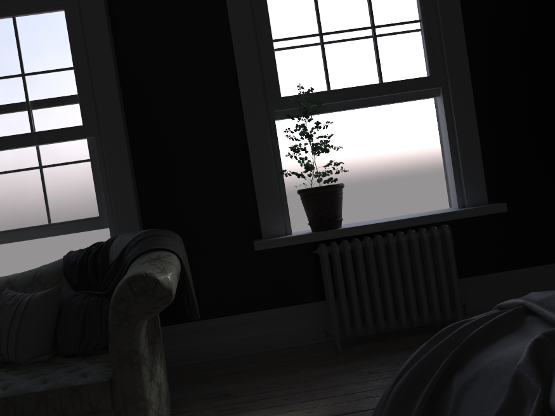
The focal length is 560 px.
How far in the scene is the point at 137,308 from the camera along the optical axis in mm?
2858

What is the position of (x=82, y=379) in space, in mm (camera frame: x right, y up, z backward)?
(-1020, -897, -2930)

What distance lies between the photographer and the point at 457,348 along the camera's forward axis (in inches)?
74.5

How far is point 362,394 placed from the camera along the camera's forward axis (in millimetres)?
3280

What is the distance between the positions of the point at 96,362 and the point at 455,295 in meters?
2.63

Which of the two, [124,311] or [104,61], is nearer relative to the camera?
[124,311]

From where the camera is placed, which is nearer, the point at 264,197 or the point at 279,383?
the point at 279,383

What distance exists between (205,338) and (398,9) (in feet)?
10.1

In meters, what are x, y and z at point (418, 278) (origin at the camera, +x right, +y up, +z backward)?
(1.08, -0.54, -4.26)

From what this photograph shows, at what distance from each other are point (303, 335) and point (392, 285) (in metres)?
0.82

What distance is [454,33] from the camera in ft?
14.8

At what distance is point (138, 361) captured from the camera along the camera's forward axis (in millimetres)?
2870

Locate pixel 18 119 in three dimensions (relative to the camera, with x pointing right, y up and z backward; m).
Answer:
(-2.01, 0.69, -4.38)

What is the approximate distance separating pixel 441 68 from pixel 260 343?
265 centimetres

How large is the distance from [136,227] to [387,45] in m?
2.46

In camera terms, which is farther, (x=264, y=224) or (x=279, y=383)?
(x=264, y=224)

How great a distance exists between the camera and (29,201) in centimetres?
444

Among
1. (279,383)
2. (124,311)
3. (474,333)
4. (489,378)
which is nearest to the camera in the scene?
(489,378)

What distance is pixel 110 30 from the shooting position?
4.42 m

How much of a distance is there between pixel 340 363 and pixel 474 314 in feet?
4.56

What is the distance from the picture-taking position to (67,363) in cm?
324

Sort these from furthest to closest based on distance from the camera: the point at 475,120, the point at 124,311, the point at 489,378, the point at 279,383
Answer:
the point at 475,120, the point at 279,383, the point at 124,311, the point at 489,378

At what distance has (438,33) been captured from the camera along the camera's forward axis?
454 centimetres
